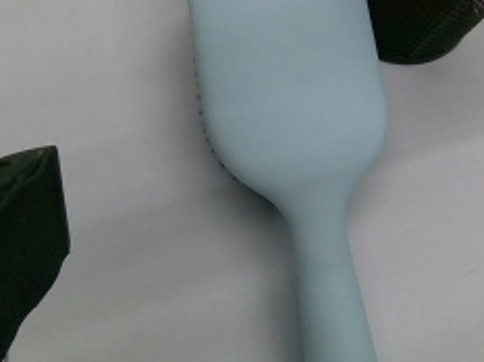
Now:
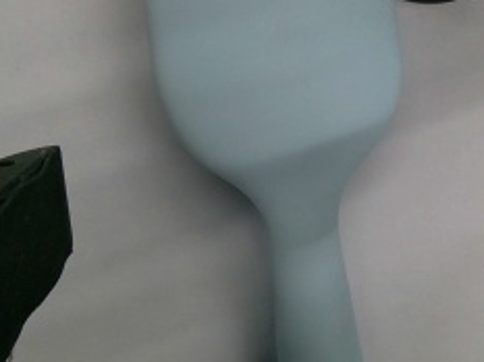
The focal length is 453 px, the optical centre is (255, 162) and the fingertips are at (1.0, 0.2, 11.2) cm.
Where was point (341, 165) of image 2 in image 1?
[346, 174]
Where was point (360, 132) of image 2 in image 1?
[359, 147]
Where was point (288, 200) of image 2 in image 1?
[306, 205]
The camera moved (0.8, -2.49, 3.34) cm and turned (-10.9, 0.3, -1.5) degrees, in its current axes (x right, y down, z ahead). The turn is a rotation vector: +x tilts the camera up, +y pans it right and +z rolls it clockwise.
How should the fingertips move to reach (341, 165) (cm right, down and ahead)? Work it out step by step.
Same point in image 1: (346, 174)
Lens distortion: small
Without the rotation = (346, 174) rotated by (10.9, -0.3, 1.5) degrees = (345, 90)
Parallax in y = 90 - 165 = -75 px
Pixels from centre = 90 - 162 = -72 px
Depth = (focal length · move down - pixels from centre · move ahead) / parallax = (453 · (-2.49) - (-72) · 3.34) / (-75) = (-1127.97 - (-240.48)) / (-75) = -887.49 / (-75) = 11.8 cm
Right of the camera = (x - centre x) · depth / focal length = (341 - 255) · 11.8 / 453 = 2.2 cm
Down from the camera = (y - centre y) · depth / focal length = (165 - 162) · 11.8 / 453 = 0.1 cm
From the fingertips = (right, down, depth) - fingertips = (2.2, 0.1, 11.8) - (1.0, 0.2, 11.2) = (1.2, -0.1, 0.6) cm
Between the fingers? maybe
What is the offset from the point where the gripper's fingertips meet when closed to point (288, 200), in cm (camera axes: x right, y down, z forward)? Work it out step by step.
Same point in image 1: (306, 205)
Lens distortion: small
Without the rotation = (306, 205) rotated by (10.9, -0.3, 1.5) degrees = (304, 120)
Parallax in y = 120 - 200 = -80 px
Pixels from centre = 120 - 162 = -42 px
Depth = (focal length · move down - pixels from centre · move ahead) / parallax = (453 · (-2.49) - (-42) · 3.34) / (-80) = (-1127.97 - (-140.28)) / (-80) = -987.69 / (-80) = 12.3 cm
Right of the camera = (x - centre x) · depth / focal length = (288 - 255) · 12.3 / 453 = 0.9 cm
Down from the camera = (y - centre y) · depth / focal length = (200 - 162) · 12.3 / 453 = 1.0 cm
From the fingertips = (right, down, depth) - fingertips = (0.9, 1.0, 12.3) - (1.0, 0.2, 11.2) = (-0.1, 0.8, 1.1) cm
Between the fingers? maybe
